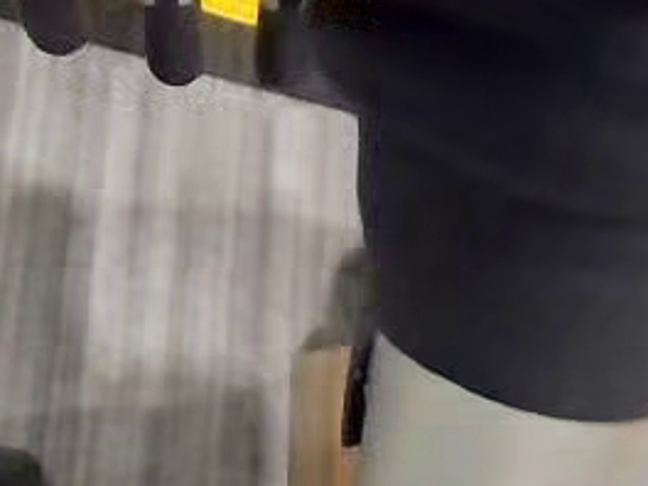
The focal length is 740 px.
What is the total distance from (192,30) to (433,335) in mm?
135

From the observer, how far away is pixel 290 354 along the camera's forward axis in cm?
67.1

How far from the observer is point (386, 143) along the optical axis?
0.241ft

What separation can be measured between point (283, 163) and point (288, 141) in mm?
23

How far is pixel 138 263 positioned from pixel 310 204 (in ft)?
0.559

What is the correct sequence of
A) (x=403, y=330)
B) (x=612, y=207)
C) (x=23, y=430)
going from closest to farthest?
(x=612, y=207) < (x=403, y=330) < (x=23, y=430)

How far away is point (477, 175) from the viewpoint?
0.069 m

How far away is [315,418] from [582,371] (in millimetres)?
607

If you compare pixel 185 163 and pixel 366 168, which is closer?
pixel 366 168

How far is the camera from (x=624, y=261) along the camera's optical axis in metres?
0.071

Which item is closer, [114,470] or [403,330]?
[403,330]

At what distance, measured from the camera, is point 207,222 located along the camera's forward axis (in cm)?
65.8

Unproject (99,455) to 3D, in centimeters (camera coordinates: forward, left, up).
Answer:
(59.5, 17.5, -16.3)

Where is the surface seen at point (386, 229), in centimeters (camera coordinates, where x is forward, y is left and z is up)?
(8.2, -0.7, 0.2)

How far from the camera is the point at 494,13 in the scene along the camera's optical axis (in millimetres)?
63

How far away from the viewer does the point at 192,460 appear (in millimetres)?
624

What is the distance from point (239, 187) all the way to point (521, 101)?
620mm

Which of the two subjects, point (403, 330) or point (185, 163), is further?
point (185, 163)

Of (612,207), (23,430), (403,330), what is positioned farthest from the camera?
(23,430)

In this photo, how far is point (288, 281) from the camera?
0.681 meters

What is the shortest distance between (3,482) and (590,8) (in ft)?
1.944

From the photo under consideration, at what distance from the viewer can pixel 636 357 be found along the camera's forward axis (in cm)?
8.0

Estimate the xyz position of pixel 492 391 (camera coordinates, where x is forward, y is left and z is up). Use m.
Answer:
(0.085, -0.019, -0.016)
